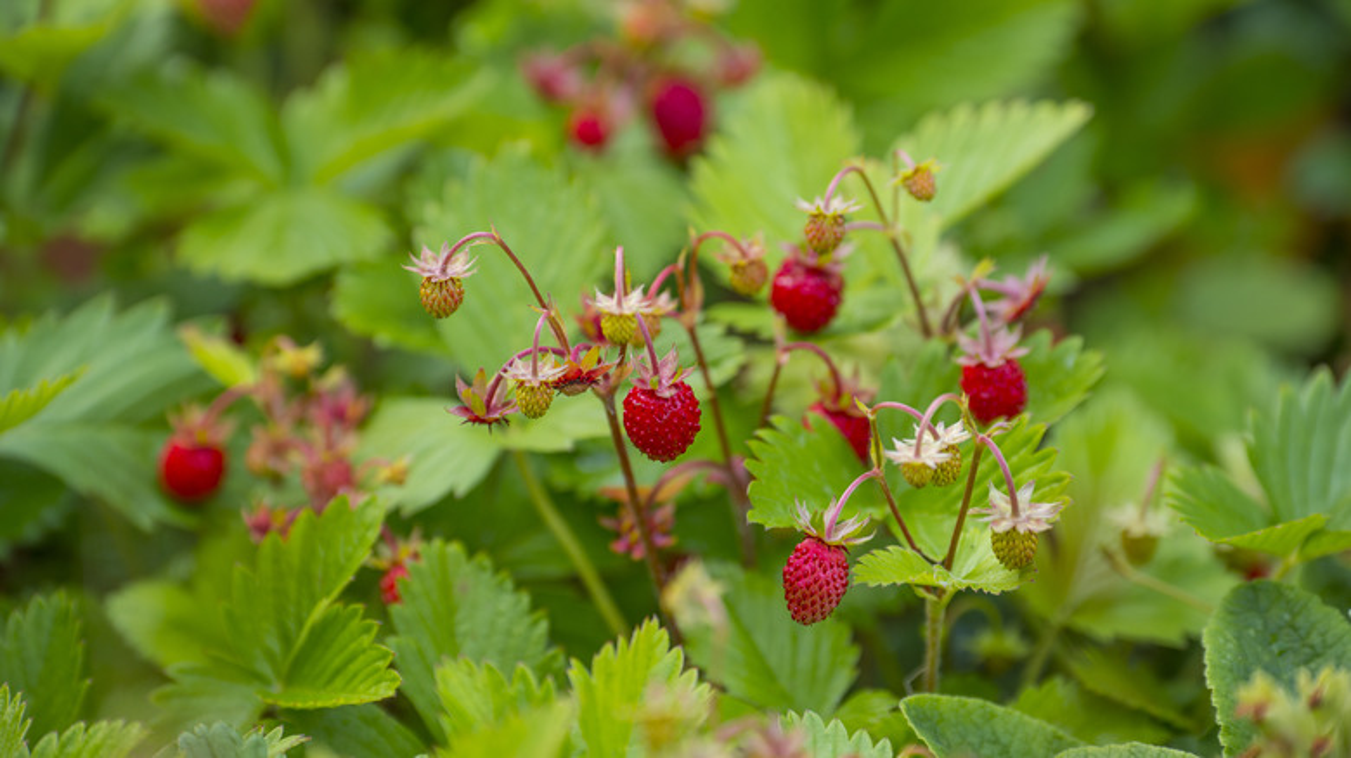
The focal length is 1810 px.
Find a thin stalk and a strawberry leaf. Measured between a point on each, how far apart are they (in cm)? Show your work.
Thin stalk: pixel (570, 547), depth ~ 31.1 cm
Strawberry leaf: pixel (459, 625), depth ~ 29.0 cm
Gap in the image plane ~ 2.0 cm
Depth gap = 31.1 - 29.0 = 2.1 cm
Straight-line distance = sqrt(gap in the image plane**2 + depth gap**2) = sqrt(2.0**2 + 2.1**2) = 2.9 cm
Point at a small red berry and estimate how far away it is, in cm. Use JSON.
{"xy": [814, 580], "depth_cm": 26.2}
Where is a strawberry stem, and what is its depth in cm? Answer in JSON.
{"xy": [889, 237], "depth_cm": 30.1}
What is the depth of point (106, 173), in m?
0.421
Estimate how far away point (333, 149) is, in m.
0.406
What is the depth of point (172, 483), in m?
0.337
